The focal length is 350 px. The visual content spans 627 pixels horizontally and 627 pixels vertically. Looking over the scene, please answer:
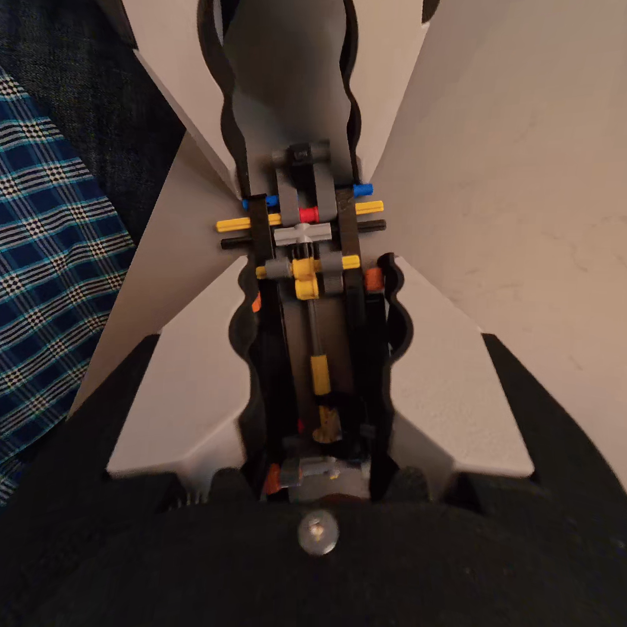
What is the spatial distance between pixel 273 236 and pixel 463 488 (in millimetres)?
115

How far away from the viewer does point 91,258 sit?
18.8 centimetres

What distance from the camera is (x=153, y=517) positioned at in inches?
2.11

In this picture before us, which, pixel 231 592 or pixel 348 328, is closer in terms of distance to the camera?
pixel 231 592

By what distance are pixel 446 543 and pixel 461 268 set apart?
0.124 meters

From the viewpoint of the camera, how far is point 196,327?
0.093 metres

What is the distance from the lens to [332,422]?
145 mm

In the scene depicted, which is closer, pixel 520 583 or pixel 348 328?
pixel 520 583

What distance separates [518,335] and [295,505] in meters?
0.135

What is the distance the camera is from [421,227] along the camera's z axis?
15.3cm

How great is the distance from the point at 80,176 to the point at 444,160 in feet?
0.575

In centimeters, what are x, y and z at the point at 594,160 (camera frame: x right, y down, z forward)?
(12.6, -6.9, 14.7)

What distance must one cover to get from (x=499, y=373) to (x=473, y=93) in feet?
0.449

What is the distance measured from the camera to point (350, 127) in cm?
12.3

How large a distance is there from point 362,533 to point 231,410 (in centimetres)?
3.4

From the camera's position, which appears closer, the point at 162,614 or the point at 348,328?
the point at 162,614

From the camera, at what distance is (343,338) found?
0.155 metres

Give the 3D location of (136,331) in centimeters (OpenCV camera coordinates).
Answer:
(-8.0, 0.7, 16.0)

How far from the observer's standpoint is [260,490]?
6.06 inches

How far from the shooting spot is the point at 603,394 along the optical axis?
0.491ft

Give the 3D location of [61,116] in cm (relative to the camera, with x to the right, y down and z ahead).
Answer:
(-12.3, -9.7, 16.7)
